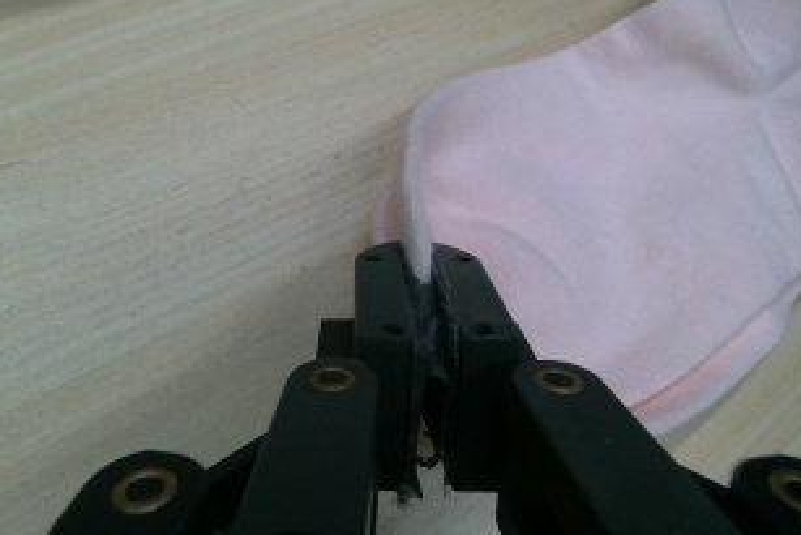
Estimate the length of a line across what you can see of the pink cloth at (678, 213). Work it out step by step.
Actual span ≈ 8.6 cm
Opposite edges: (542, 58), (782, 330)
Apparent span = sqrt((782 - 542)^2 + (330 - 58)^2) = 363 px
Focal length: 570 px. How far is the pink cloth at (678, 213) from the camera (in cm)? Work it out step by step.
Distance = focal length * actual span / apparent span = 570 * 8.6 / 363 = 13.5 cm
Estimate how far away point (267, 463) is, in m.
0.06
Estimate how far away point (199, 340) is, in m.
0.11
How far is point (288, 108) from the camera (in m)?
0.13
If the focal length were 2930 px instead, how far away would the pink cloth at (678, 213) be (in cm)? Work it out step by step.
Distance = focal length * actual span / apparent span = 2930 * 8.6 / 363 = 69.4 cm
